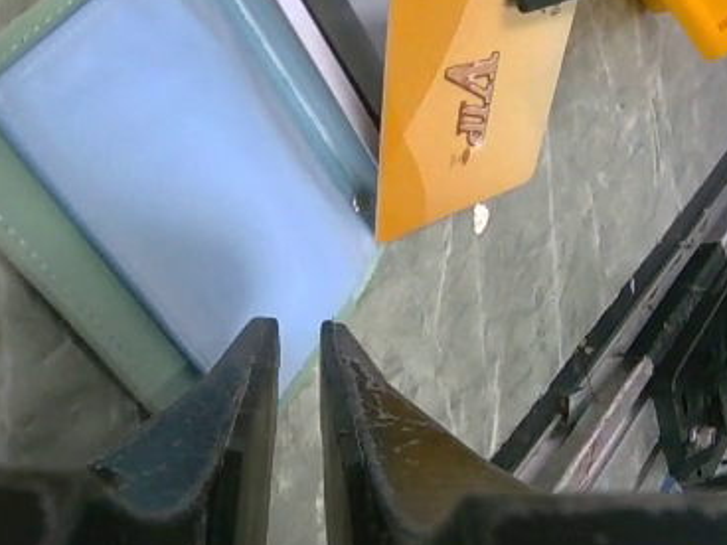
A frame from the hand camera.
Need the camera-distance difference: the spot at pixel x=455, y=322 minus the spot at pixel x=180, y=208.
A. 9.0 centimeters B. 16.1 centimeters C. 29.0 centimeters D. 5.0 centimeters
A

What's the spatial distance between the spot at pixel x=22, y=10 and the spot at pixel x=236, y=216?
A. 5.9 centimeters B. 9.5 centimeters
A

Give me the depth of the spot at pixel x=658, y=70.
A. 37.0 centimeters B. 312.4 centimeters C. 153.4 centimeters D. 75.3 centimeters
A

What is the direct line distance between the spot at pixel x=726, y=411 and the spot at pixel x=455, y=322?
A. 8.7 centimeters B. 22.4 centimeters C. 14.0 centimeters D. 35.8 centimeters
B

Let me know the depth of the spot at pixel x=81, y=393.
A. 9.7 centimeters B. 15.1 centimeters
B

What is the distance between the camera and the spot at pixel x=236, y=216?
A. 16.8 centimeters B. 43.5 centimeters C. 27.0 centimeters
A

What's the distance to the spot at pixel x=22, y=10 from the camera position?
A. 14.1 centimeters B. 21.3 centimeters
A

